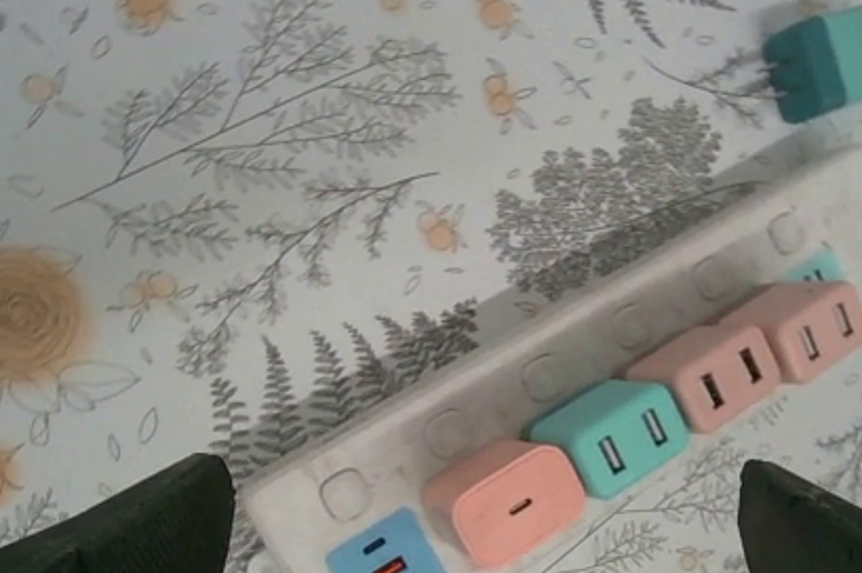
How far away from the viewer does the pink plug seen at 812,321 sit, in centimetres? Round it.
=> ~29cm
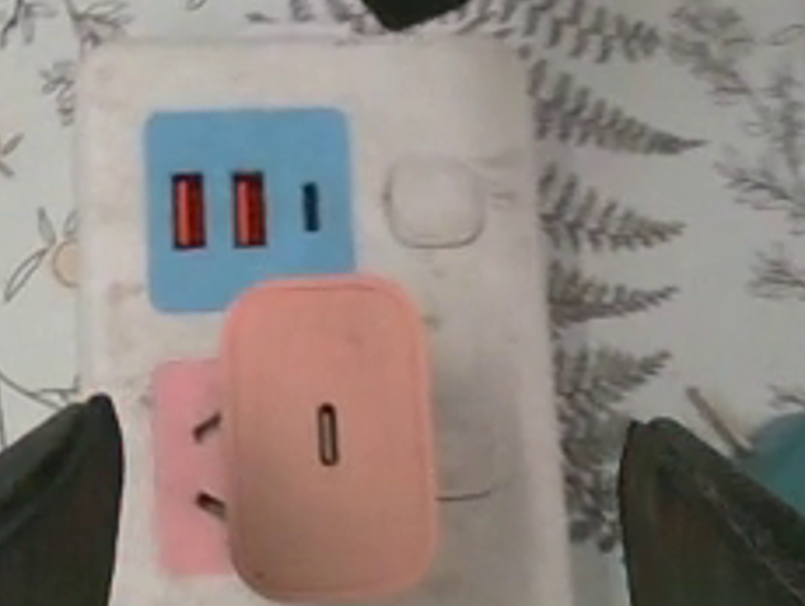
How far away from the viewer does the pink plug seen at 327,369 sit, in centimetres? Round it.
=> ~18cm
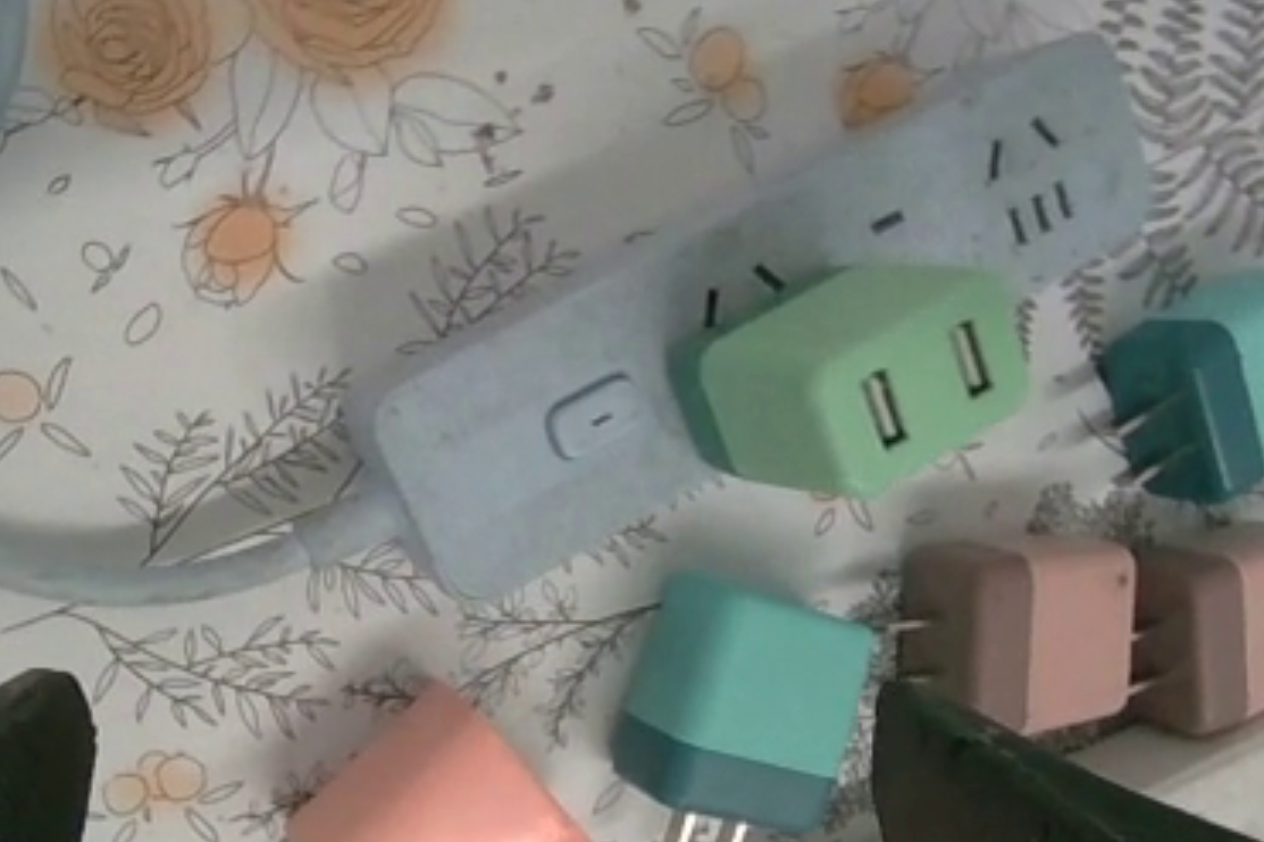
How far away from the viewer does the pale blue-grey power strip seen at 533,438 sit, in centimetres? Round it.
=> ~24cm
